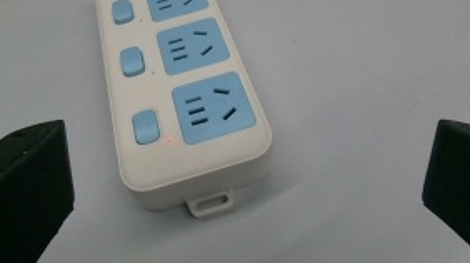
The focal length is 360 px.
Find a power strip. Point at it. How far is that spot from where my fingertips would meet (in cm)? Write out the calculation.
Where the fingertips would meet: pixel (254, 134), depth ≈ 11.2 cm
Power strip: pixel (189, 117), depth ≈ 16.9 cm
Forward = object depth - fingertip depth = 16.9 - 11.2 = 5.7 cm
Right of the fingertips ≈ -2.5 cm
Down from the fingertips ≈ -0.7 cm
Distance = sqrt(forward^2 + right^2 + down^2) = sqrt(5.7^2 + (-2.5)^2 + (-0.7)^2) = 6.3 cm
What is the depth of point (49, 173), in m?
0.081
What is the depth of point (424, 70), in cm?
20.1
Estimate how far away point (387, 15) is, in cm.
22.6
